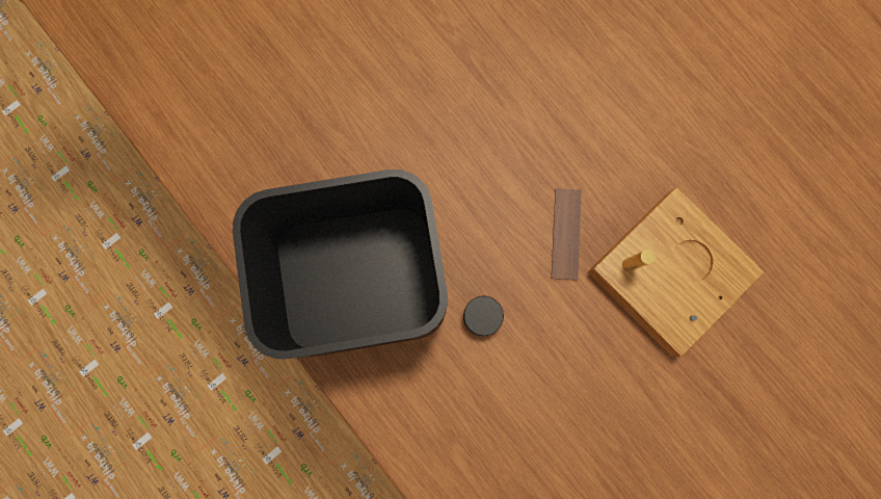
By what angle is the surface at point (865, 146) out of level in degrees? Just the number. 0
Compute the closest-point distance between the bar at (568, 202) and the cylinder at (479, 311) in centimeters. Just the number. 5.8
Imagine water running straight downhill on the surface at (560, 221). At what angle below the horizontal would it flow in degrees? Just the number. 1
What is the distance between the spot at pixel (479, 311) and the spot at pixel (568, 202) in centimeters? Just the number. 14.1
